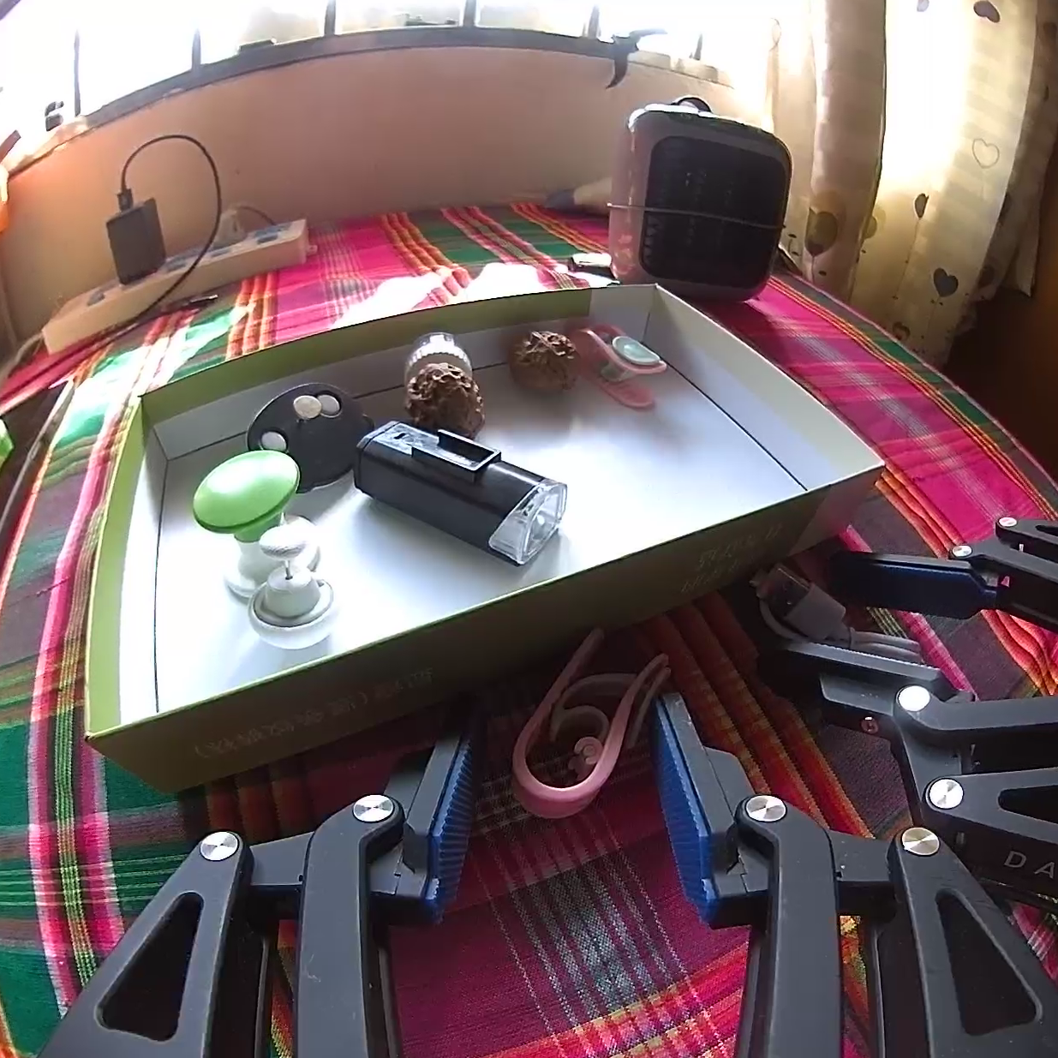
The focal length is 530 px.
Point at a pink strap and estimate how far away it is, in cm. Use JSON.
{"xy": [560, 708], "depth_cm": 12.3}
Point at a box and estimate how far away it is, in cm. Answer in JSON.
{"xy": [689, 492], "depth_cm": 18.8}
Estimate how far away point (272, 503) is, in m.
0.123
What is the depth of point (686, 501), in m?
0.184
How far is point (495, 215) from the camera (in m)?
0.440
